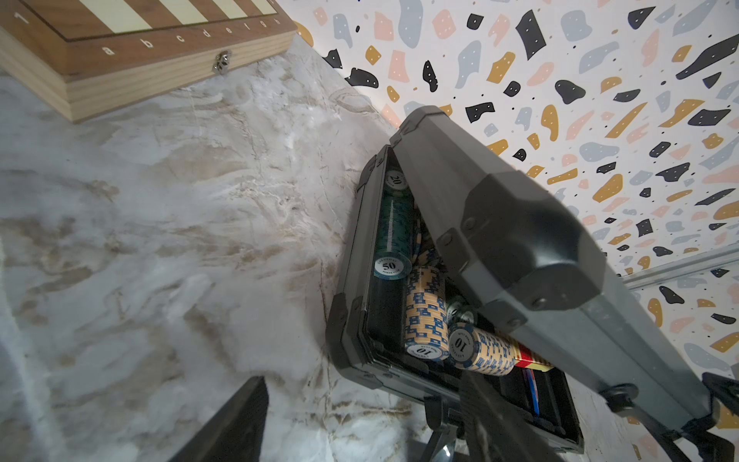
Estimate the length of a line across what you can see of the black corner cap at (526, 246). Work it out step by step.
True span ≈ 4.1 cm
Endpoints: (493, 275), (569, 211)
Span in pixels = √((569 − 493)² + (275 − 211)²) = 99 px
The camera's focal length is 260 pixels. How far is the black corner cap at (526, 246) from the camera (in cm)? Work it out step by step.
Distance from the camera = focal length × true span / span in pixels = 260 × 4.1 / 99 = 10.8 cm
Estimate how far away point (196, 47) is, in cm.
18.8
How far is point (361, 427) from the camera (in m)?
0.18
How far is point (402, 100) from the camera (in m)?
0.42
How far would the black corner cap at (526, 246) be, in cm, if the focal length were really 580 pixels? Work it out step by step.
Distance from the camera = focal length × true span / span in pixels = 580 × 4.1 / 99 = 24.0 cm
